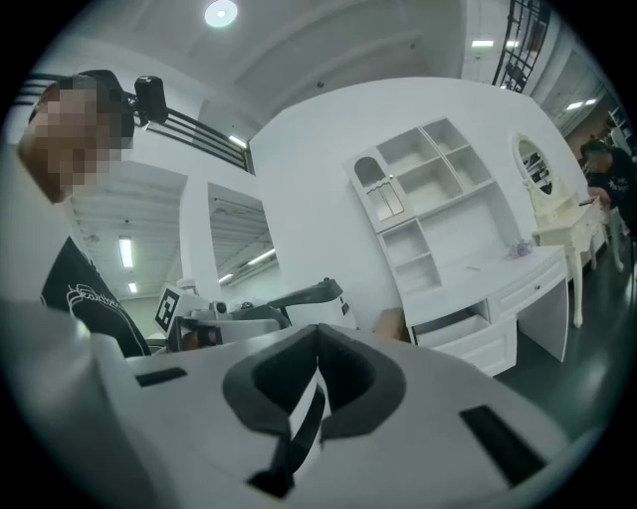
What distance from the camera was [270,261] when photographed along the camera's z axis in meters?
4.39

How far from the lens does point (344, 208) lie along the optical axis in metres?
1.36

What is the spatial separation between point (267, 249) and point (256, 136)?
2.59 metres

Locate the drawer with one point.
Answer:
[464, 328]

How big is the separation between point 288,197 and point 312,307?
4.332 feet

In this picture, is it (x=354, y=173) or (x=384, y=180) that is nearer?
(x=384, y=180)

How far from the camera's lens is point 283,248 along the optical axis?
67.15 inches

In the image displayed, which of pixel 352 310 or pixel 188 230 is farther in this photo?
pixel 352 310

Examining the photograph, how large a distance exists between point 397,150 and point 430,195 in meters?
0.47

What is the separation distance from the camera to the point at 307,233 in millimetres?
1553

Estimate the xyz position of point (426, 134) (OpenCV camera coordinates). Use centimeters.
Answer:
(81.5, -89.1, 80.9)

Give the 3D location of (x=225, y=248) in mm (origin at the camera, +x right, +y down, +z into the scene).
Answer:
(-2321, -117, 3411)

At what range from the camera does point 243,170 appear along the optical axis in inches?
70.37

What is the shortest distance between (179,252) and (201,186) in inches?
82.68

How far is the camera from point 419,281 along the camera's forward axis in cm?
105.0

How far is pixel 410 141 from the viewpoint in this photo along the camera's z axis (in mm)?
975

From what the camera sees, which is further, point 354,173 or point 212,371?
point 354,173

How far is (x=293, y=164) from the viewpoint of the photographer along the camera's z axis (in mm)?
1645
